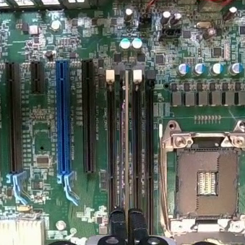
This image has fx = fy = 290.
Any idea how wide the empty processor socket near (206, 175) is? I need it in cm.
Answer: 4.8
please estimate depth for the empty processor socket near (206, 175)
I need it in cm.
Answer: 23.1
